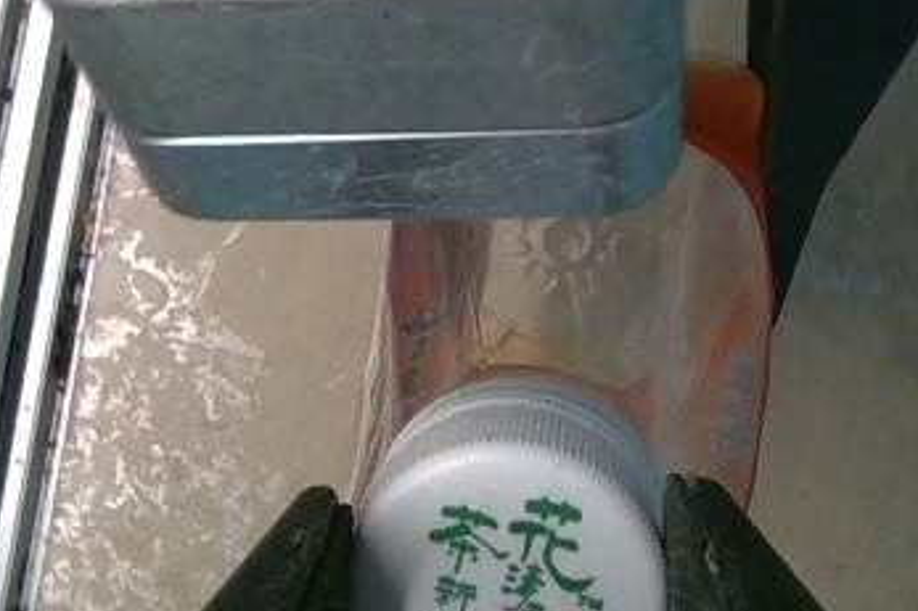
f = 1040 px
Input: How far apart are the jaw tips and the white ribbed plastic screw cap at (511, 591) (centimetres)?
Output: Estimated at 0.6 centimetres.
